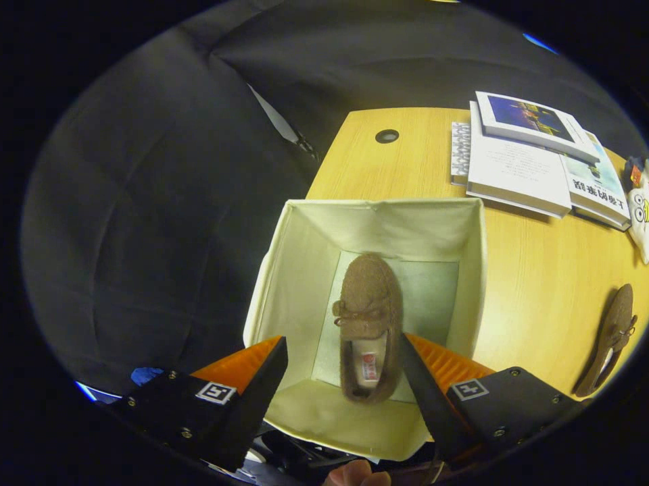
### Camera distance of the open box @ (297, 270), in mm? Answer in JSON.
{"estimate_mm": 260}

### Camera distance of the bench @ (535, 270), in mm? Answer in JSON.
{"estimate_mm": 214}

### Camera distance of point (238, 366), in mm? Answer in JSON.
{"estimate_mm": 96}

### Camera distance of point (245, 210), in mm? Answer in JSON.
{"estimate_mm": 731}

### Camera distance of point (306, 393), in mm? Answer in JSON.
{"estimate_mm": 253}

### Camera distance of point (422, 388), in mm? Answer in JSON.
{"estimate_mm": 84}

